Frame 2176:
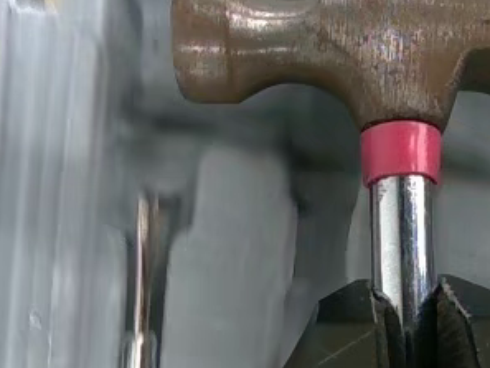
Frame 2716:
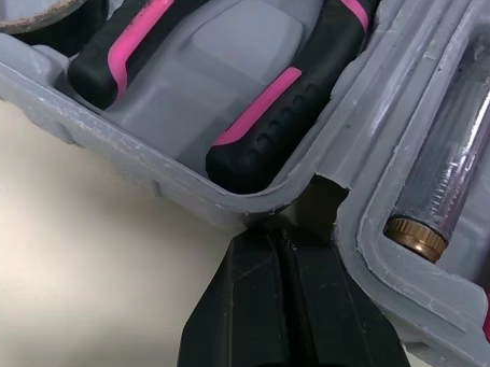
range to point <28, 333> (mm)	92
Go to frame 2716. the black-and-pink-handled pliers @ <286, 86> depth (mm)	97
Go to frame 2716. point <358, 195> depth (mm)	84
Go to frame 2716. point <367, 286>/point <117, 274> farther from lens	point <117, 274>
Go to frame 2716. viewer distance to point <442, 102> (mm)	105
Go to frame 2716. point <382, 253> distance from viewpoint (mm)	79
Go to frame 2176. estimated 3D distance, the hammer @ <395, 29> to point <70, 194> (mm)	60
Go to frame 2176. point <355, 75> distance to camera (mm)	100
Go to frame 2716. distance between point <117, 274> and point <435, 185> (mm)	75
